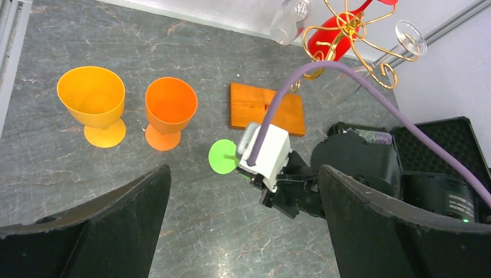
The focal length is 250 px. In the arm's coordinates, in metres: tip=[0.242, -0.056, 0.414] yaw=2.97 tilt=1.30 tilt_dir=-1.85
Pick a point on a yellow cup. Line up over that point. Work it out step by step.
Yellow cup: pixel (91, 86)
Going straight down, the gripper lands at: (172, 221)
Error right in the picture ~ -0.163 m
Error up in the picture ~ 0.194 m
Picture right, in the arm's axes = (cos(yaw), sin(yaw)) = (cos(2.97), sin(2.97)) = (-0.985, 0.171)
Picture up, in the arm's axes = (-sin(yaw), cos(yaw)) = (-0.171, -0.985)
Move = error right * picture right + error up * picture up = -0.163 * (-0.985, 0.171) + 0.194 * (-0.171, -0.985) = (0.127, -0.219) m
Target = tip + move = (0.242, -0.056) + (0.127, -0.219) = (0.369, -0.275) m
Length of the move = sqrt(0.127**2 + (-0.219)**2) = 0.253 m
Already lined up (within 0.02 m)? 0.253 >= 0.02, so no
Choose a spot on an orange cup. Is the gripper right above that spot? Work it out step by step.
Orange cup: pixel (171, 98)
Going straight down, the gripper lands at: (172, 221)
Error right in the picture ~ -0.037 m
Error up in the picture ~ 0.204 m
Picture right, in the arm's axes = (cos(yaw), sin(yaw)) = (cos(2.97), sin(2.97)) = (-0.985, 0.171)
Picture up, in the arm's axes = (-sin(yaw), cos(yaw)) = (-0.171, -0.985)
Move = error right * picture right + error up * picture up = -0.037 * (-0.985, 0.171) + 0.204 * (-0.171, -0.985) = (0.002, -0.207) m
Target = tip + move = (0.242, -0.056) + (0.002, -0.207) = (0.244, -0.263) m
Length of the move = sqrt(0.002**2 + (-0.207)**2) = 0.207 m
Lined up (within 0.02 m)? 0.207 >= 0.02, so no
